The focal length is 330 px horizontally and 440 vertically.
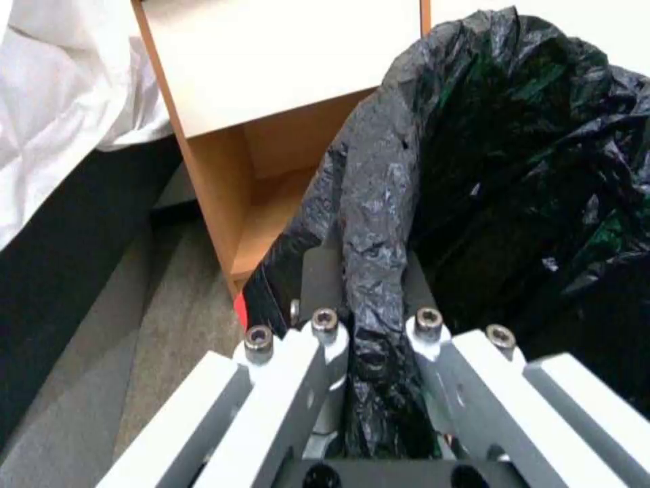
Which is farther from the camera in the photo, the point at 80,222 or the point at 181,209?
the point at 181,209

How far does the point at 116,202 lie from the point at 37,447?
243 mm

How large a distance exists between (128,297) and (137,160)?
21.1 cm

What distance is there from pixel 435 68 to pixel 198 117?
0.43 metres

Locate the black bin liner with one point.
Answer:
(514,136)

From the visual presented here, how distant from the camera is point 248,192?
2.587ft

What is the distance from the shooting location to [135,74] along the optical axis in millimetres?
491

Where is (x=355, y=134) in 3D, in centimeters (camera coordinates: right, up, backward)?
(1.3, 3.4, -13.6)

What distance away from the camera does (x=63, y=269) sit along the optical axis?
1.197 ft

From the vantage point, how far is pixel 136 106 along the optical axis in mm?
502

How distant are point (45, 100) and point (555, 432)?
38.4 cm

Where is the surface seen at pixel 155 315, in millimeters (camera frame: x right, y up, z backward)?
(-343, -109, -667)

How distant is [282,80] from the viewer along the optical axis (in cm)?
47.0

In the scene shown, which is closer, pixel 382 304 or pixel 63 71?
pixel 382 304

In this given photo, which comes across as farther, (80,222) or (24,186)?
(80,222)

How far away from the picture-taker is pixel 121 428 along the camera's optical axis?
0.49 meters

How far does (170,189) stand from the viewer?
880 mm

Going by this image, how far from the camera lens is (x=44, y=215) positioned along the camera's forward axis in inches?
13.32
